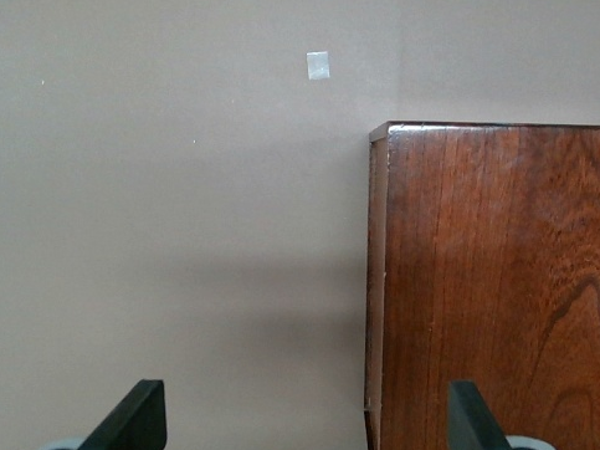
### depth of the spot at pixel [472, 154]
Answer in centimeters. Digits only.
34.0

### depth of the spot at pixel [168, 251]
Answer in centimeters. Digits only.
58.3

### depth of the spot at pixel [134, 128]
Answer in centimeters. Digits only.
56.5

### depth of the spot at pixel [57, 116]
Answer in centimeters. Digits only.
56.8

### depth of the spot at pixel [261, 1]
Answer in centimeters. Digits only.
53.5

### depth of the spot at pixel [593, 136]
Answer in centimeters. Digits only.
33.3

